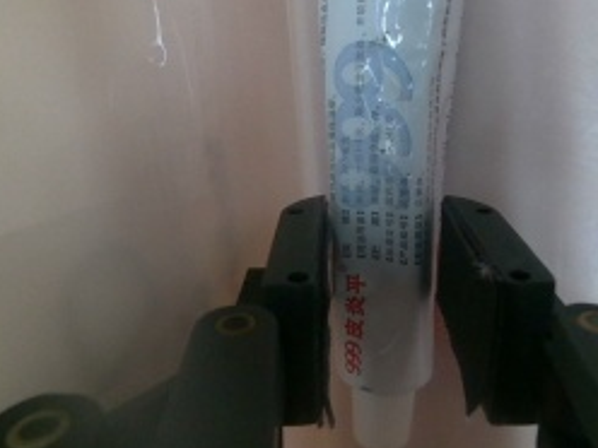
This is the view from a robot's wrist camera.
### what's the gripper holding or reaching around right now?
its jaws are around a white tube with red and blue printing on it.

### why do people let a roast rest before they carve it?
resting helps the meat hold on to its juices when it's cut.

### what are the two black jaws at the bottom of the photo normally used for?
they're used for gripping and picking things up.

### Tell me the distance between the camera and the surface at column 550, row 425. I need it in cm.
6.8 cm

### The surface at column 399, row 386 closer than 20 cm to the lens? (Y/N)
Y

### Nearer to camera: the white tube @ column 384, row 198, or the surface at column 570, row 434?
the surface at column 570, row 434

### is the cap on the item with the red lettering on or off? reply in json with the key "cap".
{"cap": "on"}

